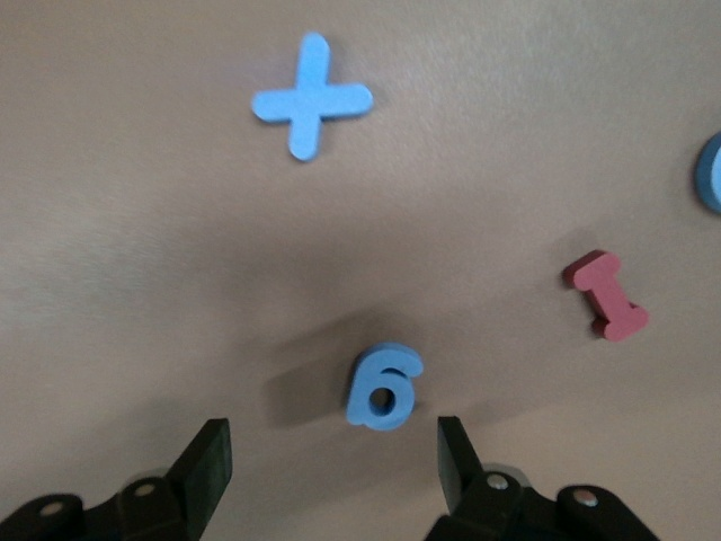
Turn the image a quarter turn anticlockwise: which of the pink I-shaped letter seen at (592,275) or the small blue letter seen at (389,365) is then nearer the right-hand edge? The small blue letter.
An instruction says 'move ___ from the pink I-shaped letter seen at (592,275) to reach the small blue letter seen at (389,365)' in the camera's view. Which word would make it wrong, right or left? Right.
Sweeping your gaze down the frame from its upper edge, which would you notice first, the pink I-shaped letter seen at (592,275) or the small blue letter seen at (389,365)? The pink I-shaped letter.
